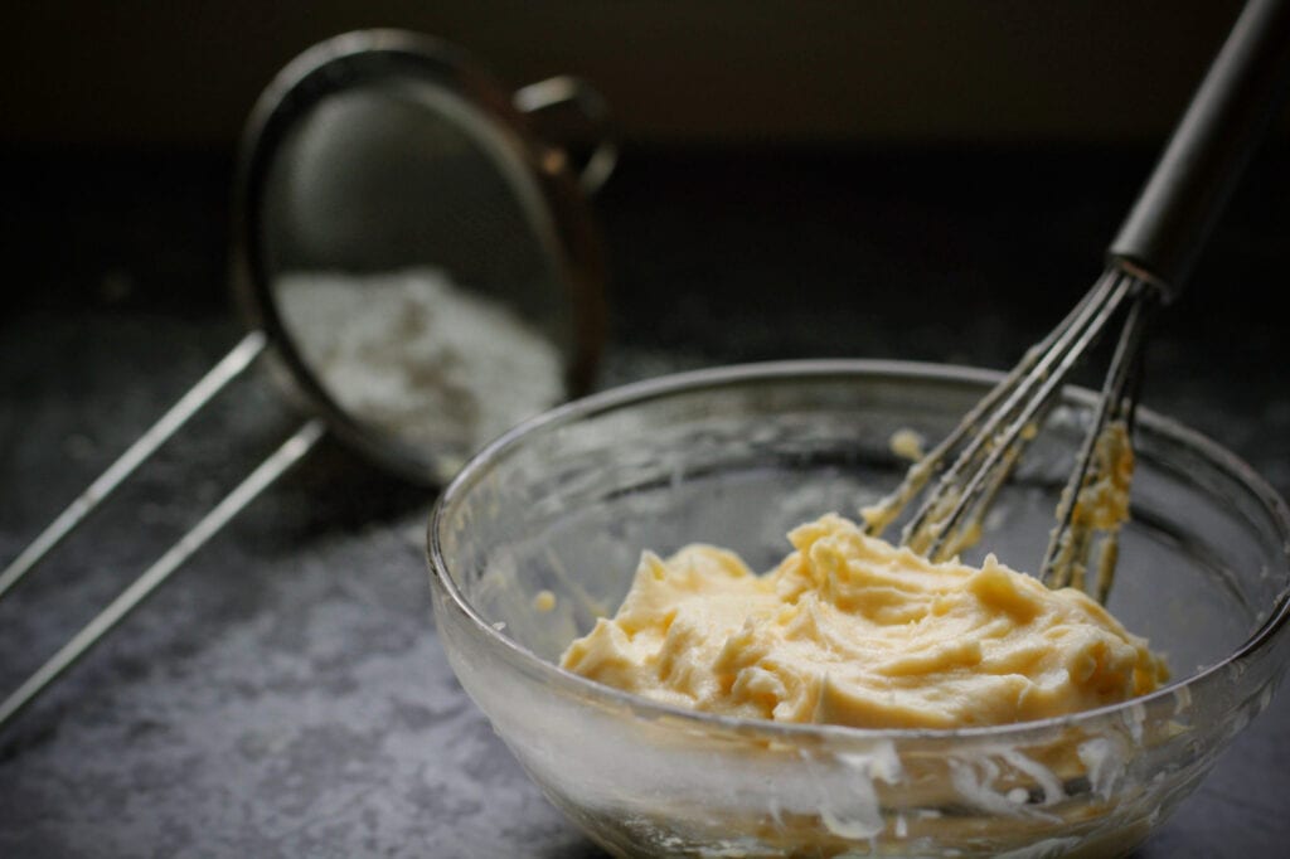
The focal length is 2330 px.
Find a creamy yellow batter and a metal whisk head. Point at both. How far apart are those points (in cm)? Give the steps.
Creamy yellow batter: pixel (861, 639), depth ≈ 48.4 cm
Metal whisk head: pixel (1019, 425), depth ≈ 51.2 cm
Gap in the image plane ≈ 5.8 cm
Depth gap = 51.2 - 48.4 = 2.8 cm
Distance = sqrt(gap in the image plane^2 + depth gap^2) = sqrt(5.8^2 + 2.8^2) = 6.4 cm
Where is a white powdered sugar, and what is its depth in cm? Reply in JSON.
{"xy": [420, 357], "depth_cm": 71.4}
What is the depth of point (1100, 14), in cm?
94.0
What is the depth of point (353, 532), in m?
0.669
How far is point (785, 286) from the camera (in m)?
0.846
